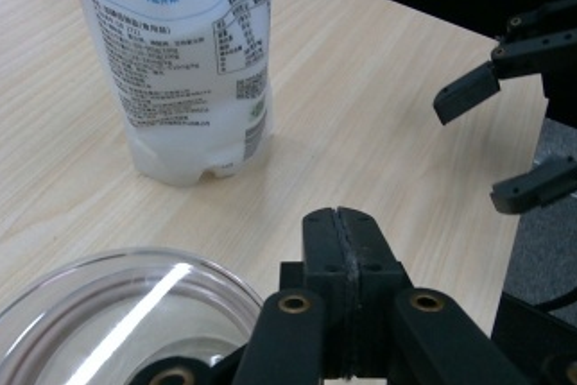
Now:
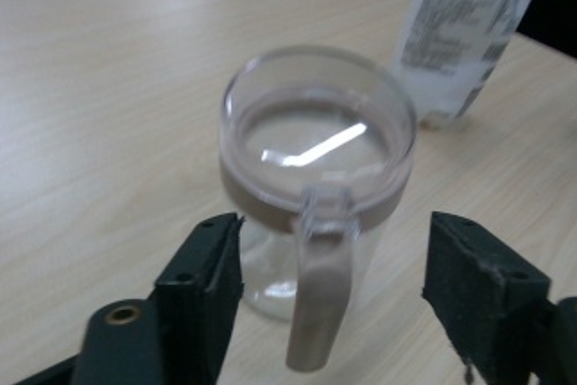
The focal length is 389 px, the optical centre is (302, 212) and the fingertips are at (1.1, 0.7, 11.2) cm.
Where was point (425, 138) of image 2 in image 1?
[215, 197]
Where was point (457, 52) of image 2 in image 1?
[197, 100]
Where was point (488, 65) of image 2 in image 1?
[251, 101]
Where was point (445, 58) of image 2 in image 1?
[184, 109]
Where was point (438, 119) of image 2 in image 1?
[220, 170]
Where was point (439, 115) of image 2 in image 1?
[220, 167]
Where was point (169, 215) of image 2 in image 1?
out of view
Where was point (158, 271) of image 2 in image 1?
out of view
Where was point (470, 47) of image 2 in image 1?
[210, 91]
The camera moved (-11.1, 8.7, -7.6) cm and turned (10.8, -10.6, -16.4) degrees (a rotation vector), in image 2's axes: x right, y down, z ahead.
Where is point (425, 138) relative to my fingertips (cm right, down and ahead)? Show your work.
Match in image 1: (215, 197)
Lens distortion: small
Without the rotation = (215, 197) rotated by (-10.8, 10.6, 16.4) degrees = (285, 256)
Shift in x = 285 − 425 = -140 px
Pixels from centre = 285 − 302 = -17 px
Depth = (focal length × move right − pixels from centre × move ahead) ÷ shift = (389 × (-11.1) − (-17) × (-7.6)) ÷ (-140) = (-4317.9 − 129.2) ÷ (-140) = -4447.1 ÷ (-140) = 31.8 cm
Right of the camera = (x − centre x) × depth ÷ focal length = (425 − 302) × 31.8 ÷ 389 = 10.1 cm
Down from the camera = (y − centre y) × depth ÷ focal length = (138 − 212) × 31.8 ÷ 389 = -6.0 cm
Offset = (right, down, depth) − fingertips = (10.1, -6.0, 31.8) − (1.1, 0.7, 11.2) = (9.0, -6.7, 20.6) cm
Would closing now pinch that exact spot? no
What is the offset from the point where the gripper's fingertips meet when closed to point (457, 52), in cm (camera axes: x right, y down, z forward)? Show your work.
Match in image 1: (197, 100)
Lens distortion: small
Without the rotation = (197, 100) rotated by (-10.8, 10.6, 16.4) degrees = (296, 164)
Shift in x = 296 − 457 = -161 px
Pixels from centre = 296 − 302 = -6 px
Depth = (focal length × move right − pixels from centre × move ahead) ÷ shift = (389 × (-11.1) − (-6) × (-7.6)) ÷ (-161) = (-4317.9 − 45.6) ÷ (-161) = -4363.5 ÷ (-161) = 27.1 cm
Right of the camera = (x − centre x) × depth ÷ focal length = (457 − 302) × 27.1 ÷ 389 = 10.8 cm
Down from the camera = (y − centre y) × depth ÷ focal length = (52 − 212) × 27.1 ÷ 389 = -11.1 cm
Offset = (right, down, depth) − fingertips = (10.8, -11.1, 27.1) − (1.1, 0.7, 11.2) = (9.7, -11.8, 15.9) cm
Would closing now pinch that exact spot? no
